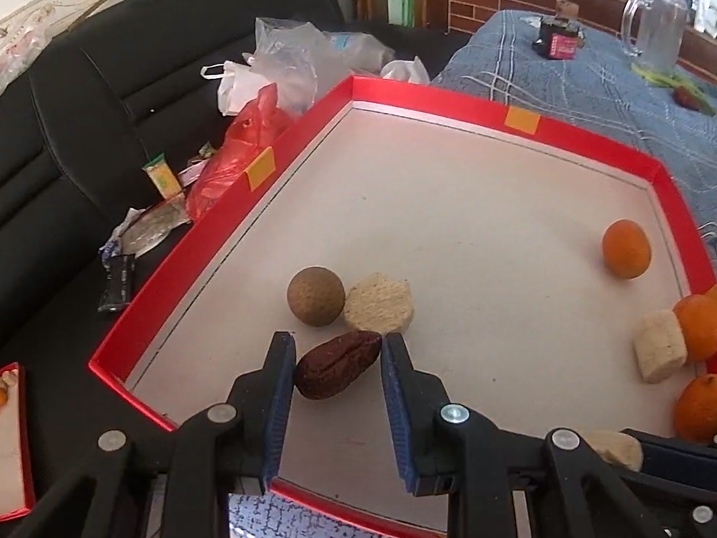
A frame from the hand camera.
Q: Tell which is farther away: the red-rimmed white tray or the dark brown date-like fruit located at (336,373).
A: The red-rimmed white tray.
Q: Which of these is closer to the viewer: the pale chunk or the can?
A: The pale chunk.
Q: Could you tell me the width of the round brown fruit located at (316,296), in cm?
A: 2.1 centimetres.
